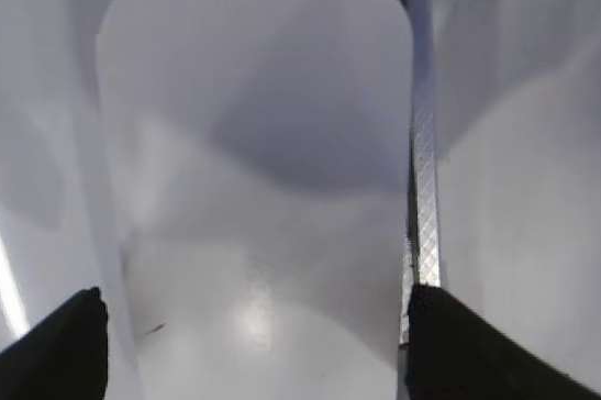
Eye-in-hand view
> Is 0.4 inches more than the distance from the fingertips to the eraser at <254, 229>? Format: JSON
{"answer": false}
